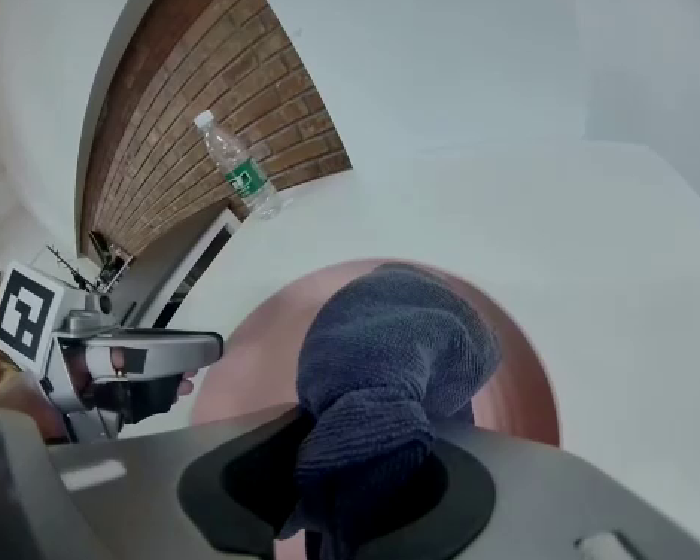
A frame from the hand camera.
What's the z-distance of the cloth at pixel (386, 359) from the camera? Reply in plain English. From the viewpoint of this photo, the cloth at pixel (386, 359) is 77 millimetres away.
What's the z-distance of the plate at pixel (522, 368) from the camera? Reply in plain English. From the viewpoint of this photo, the plate at pixel (522, 368) is 101 millimetres away.
What's the z-distance of the spot at pixel (297, 194) from the camera? Reply in plain English. From the viewpoint of this photo, the spot at pixel (297, 194) is 464 millimetres away.
What's the z-distance of the spot at pixel (411, 349) from the camera? Reply in plain English. From the viewpoint of this photo, the spot at pixel (411, 349) is 82 millimetres away.
What's the z-distance of the spot at pixel (472, 316) from the camera? Reply in plain English. From the viewpoint of this photo, the spot at pixel (472, 316) is 101 millimetres away.
What's the z-distance of the spot at pixel (460, 102) from the camera? Reply in plain English. From the viewpoint of this photo, the spot at pixel (460, 102) is 282 millimetres away.
